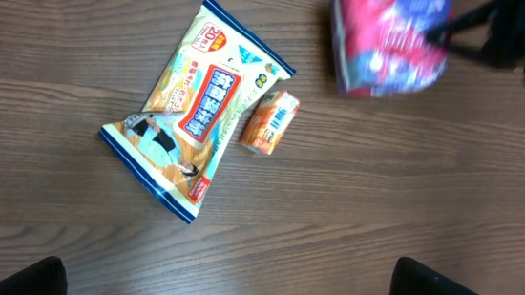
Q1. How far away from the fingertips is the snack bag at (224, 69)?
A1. 29.9 centimeters

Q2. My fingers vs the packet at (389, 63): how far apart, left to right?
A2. right: 19.3 centimeters

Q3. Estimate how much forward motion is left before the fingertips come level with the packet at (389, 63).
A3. 30.0 centimeters

